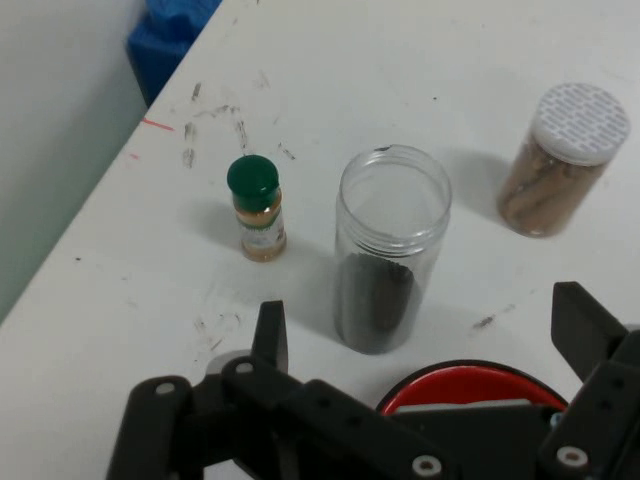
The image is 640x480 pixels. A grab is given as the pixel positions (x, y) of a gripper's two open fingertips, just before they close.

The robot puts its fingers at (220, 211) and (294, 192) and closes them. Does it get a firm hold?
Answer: Yes

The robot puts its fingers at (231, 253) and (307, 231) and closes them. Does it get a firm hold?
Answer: No

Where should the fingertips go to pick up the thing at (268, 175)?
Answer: [[218, 204], [294, 192]]

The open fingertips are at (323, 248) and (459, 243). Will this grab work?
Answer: Yes

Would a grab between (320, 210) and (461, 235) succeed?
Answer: Yes

